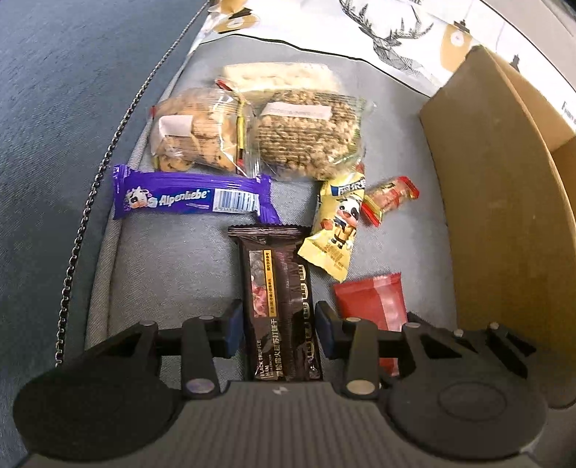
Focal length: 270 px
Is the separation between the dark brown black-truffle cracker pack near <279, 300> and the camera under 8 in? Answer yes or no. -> Yes.
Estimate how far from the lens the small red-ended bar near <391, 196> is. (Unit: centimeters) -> 21.7 cm.
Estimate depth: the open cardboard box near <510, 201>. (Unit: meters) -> 0.164 m.
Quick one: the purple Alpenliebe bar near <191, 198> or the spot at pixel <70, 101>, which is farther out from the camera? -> The purple Alpenliebe bar near <191, 198>.
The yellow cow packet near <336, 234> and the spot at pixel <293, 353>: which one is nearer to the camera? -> The spot at pixel <293, 353>.
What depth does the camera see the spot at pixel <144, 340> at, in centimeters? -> 7.5 cm.
